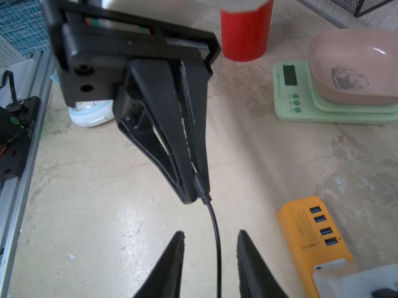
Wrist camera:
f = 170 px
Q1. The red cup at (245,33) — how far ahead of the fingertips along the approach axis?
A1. 33.6 centimeters

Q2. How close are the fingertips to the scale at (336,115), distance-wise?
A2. 27.7 centimeters

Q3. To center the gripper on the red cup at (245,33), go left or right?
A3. Right

